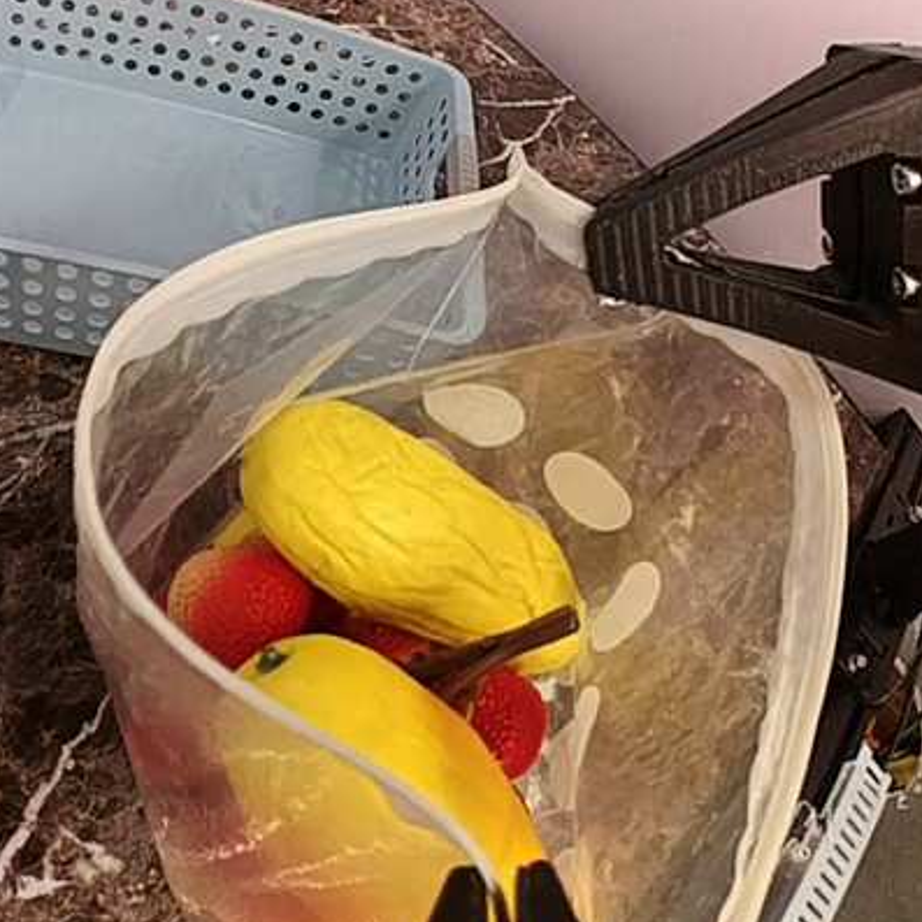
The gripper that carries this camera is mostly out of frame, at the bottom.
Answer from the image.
Q1. To get my fingers lined up with the zipper at column 811, row 609, which way and how far do I move sideways in mm? Just the number. Count right as positive.
A1. 67

Q2. Would the zipper at column 811, row 609 remain out ahead of the end effector after it moves 100 millimeters forward?
A2. no

